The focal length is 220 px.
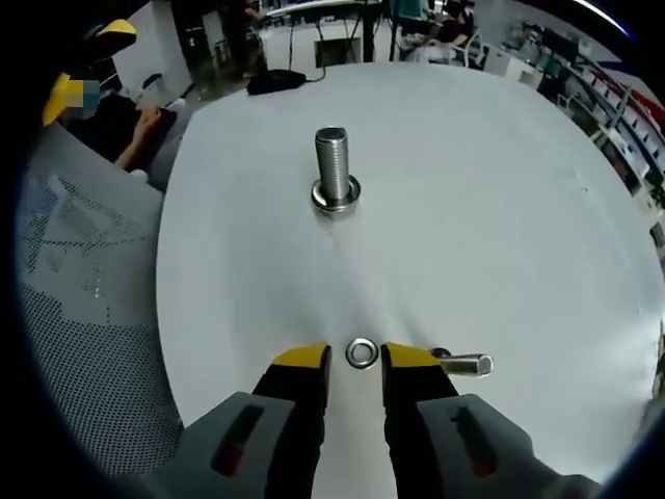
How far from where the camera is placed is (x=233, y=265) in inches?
5.87

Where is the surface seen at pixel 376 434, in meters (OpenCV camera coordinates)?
(0.017, 0.112, 0.095)

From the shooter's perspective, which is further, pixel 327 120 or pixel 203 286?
pixel 327 120

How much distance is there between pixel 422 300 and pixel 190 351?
17.0 centimetres

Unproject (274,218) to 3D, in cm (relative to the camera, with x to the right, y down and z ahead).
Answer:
(-5.9, -2.3, 16.8)

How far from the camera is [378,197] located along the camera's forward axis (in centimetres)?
17.5

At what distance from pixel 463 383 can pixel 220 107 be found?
0.500 m

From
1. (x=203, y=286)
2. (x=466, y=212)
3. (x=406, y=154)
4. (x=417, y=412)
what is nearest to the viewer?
(x=417, y=412)

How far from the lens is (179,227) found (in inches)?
6.64

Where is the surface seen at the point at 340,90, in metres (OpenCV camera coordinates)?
(-0.013, -0.247, 0.283)

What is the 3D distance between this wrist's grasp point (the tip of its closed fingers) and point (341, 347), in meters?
0.017

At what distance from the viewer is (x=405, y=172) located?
0.189m

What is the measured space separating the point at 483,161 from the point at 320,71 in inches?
14.58

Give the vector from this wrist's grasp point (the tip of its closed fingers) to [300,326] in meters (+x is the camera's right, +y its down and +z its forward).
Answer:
(-0.041, -0.006, 0.001)

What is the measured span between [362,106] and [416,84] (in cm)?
15.9

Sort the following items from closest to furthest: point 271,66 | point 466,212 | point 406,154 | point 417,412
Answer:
point 417,412 → point 466,212 → point 406,154 → point 271,66

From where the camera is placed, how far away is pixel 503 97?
33.4cm

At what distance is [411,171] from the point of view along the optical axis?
0.189 meters

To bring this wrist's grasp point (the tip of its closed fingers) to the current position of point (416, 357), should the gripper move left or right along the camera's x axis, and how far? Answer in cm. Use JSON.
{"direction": "right", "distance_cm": 1.9}

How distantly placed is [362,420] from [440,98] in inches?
16.47

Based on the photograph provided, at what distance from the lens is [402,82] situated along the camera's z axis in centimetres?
30.7

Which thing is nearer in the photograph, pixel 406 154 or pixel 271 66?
pixel 406 154

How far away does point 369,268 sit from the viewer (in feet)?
0.480

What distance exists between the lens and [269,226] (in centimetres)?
16.4

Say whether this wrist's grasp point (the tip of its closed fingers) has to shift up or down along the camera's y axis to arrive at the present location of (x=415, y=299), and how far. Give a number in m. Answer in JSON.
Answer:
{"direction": "up", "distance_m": 0.021}

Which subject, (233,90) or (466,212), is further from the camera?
(233,90)

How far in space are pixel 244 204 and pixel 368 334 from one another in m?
0.146
